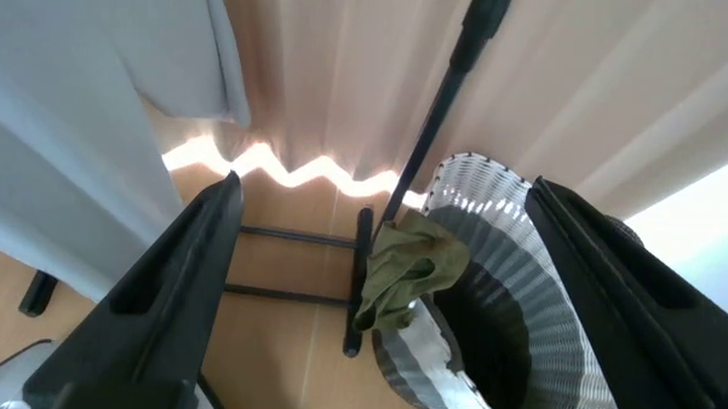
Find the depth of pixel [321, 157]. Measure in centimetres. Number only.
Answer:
106.2
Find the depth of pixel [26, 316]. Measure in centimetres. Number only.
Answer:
84.4
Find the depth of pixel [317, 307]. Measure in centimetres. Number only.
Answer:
95.6
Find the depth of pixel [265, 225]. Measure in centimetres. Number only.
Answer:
104.8
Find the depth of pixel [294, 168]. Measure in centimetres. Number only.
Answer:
110.1
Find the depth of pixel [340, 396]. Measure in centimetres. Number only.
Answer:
88.5
